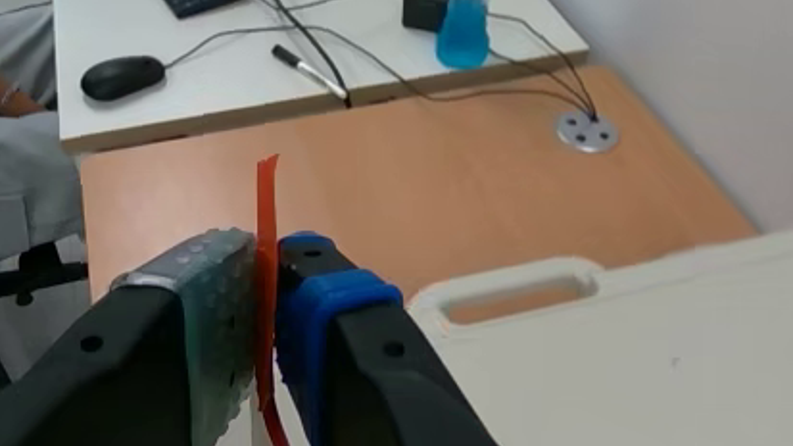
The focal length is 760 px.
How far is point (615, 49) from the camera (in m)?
0.971
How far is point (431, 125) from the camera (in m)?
0.901
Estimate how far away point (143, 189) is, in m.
0.833
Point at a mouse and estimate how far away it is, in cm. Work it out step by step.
Position in the image: (110, 81)
Opposite edges: (83, 91), (158, 61)
Size in the image = √((158 − 83)² + (91 − 61)²) = 81 px
Actual size ≈ 9.9 cm
Depth = focal length × actual size / size in the image = 760 × 9.9 / 81 = 92.9 cm
